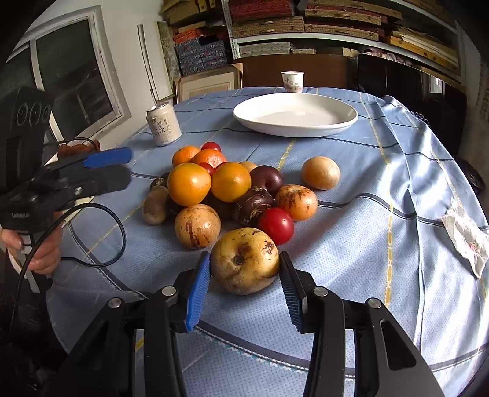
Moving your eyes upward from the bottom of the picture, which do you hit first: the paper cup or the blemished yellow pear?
the blemished yellow pear
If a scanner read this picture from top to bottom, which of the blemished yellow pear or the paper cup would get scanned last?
the blemished yellow pear
